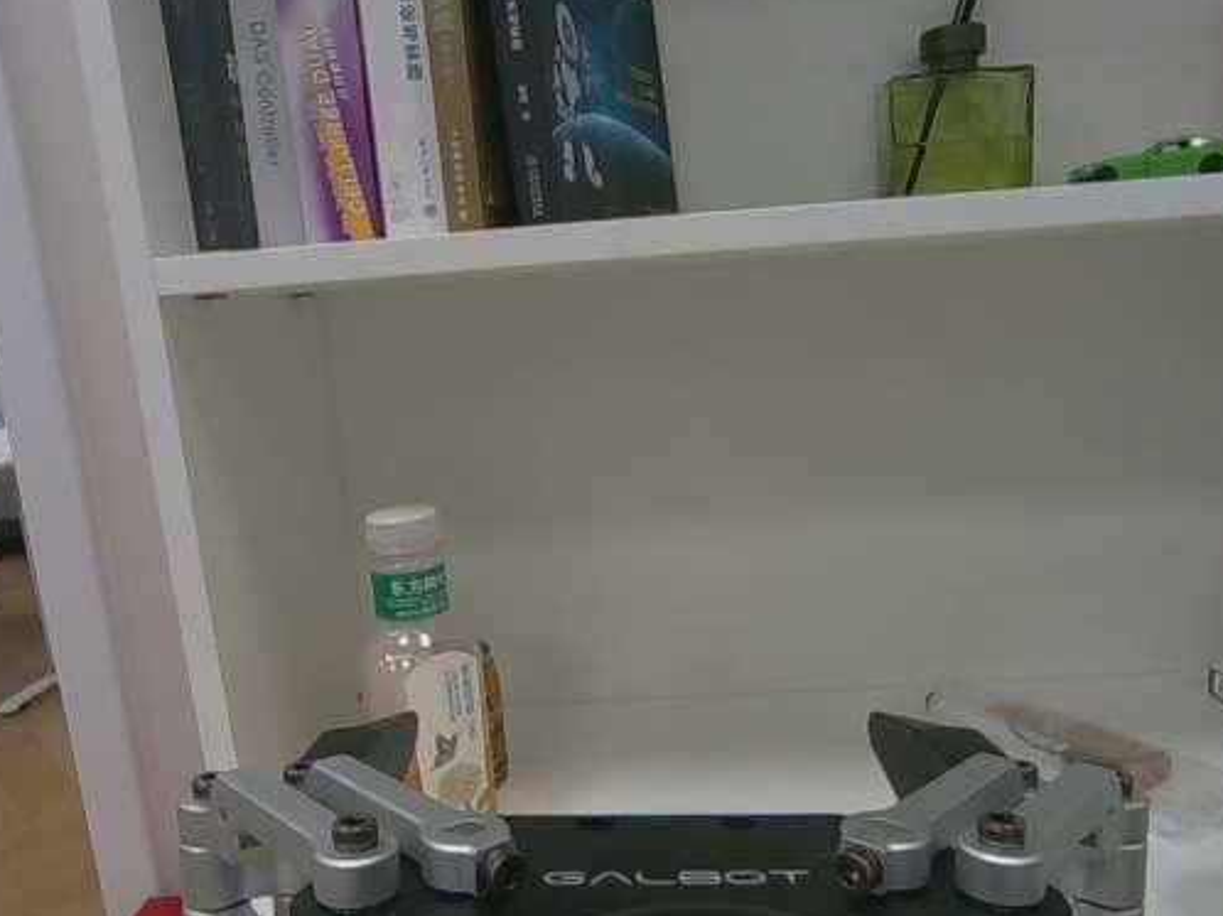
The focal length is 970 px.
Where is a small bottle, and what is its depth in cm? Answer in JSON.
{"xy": [961, 116], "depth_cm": 61.4}
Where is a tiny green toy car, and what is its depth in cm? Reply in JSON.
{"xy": [1189, 153], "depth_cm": 48.4}
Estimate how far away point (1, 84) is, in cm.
68.3
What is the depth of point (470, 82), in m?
0.48
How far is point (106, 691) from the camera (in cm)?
78.5
